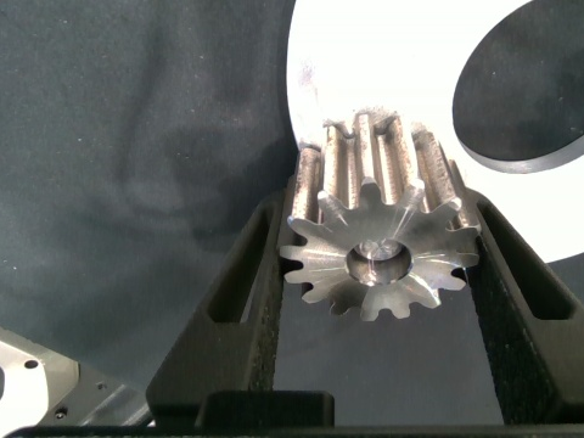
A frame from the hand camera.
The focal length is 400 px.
| depth difference (the spot at pixel x=152, y=173 farther than the larger gear seen at x=377, y=231) | 3.9 cm. |
| farther from camera (the white plate seen at x=341, y=73 vs the spot at pixel x=217, y=211) | The spot at pixel x=217, y=211. |
| the spot at pixel x=259, y=145-to-spot at pixel x=129, y=359 depth gap | 8.6 cm. |
| real distance the white plate seen at x=341, y=73 to the larger gear seen at x=377, y=231 | 4.0 cm. |
| the spot at pixel x=134, y=245 depth (from camera) | 15.3 cm. |
| depth at the spot at pixel x=45, y=153 | 12.9 cm. |
| the spot at pixel x=288, y=116 distance from lens | 11.2 cm. |
